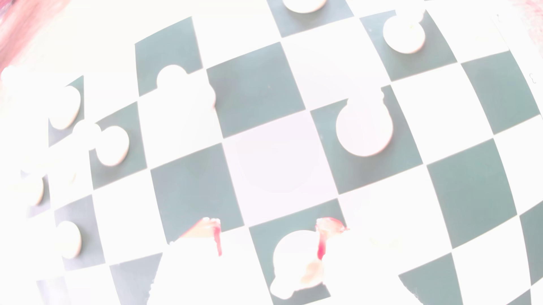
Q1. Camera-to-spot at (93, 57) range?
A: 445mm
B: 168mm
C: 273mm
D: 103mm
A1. B

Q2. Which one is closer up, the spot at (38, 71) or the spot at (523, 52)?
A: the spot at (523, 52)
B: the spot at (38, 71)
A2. A

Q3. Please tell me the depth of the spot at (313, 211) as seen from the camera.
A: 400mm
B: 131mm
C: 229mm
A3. B

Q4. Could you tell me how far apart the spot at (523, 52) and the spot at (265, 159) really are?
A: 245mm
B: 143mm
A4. B

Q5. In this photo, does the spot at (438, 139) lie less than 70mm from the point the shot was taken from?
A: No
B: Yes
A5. A

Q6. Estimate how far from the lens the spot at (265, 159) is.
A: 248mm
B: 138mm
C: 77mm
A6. B

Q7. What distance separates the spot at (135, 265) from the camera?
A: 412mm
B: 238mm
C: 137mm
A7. C

